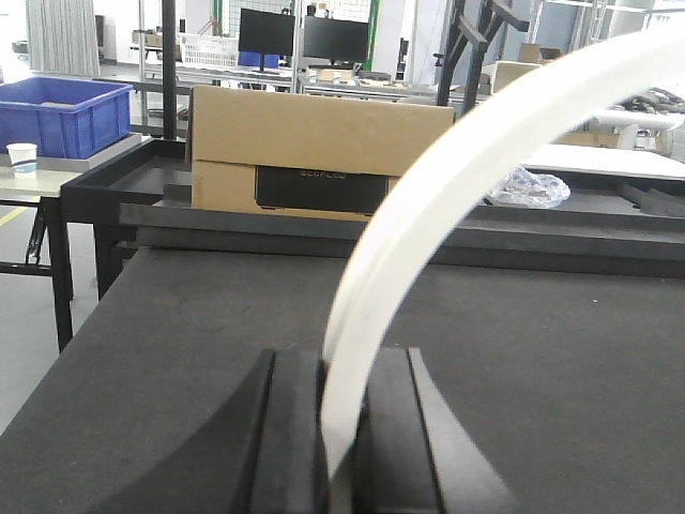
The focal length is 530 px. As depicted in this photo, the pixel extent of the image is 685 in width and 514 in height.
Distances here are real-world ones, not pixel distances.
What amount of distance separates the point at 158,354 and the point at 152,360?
12 mm

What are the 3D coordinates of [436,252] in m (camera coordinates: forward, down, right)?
(0.966, 0.037, 0.194)

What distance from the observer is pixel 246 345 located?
2.274 ft

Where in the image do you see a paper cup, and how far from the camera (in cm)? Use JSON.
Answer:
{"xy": [23, 157], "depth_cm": 131.3}

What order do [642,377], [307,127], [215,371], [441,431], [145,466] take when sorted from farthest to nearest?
[307,127] → [642,377] → [215,371] → [145,466] → [441,431]

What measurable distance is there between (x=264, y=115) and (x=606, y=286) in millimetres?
681

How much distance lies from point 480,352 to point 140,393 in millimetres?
436

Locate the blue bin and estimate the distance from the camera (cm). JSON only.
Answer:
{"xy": [60, 112], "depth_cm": 136.9}

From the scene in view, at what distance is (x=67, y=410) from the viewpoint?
1.846 ft

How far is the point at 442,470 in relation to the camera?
0.071 metres

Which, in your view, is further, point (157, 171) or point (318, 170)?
point (157, 171)

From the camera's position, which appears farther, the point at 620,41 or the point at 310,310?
the point at 310,310

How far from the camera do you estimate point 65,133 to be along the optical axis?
138.8 centimetres

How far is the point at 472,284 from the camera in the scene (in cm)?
92.5

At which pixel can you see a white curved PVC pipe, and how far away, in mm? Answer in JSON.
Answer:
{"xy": [451, 182], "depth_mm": 80}

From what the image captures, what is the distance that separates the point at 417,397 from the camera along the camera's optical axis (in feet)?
0.288

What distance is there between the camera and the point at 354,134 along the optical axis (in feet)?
3.000

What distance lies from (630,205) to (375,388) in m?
1.944

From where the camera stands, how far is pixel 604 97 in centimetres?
8.1

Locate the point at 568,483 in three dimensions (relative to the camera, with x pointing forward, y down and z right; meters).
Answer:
(0.522, 0.246, 0.234)
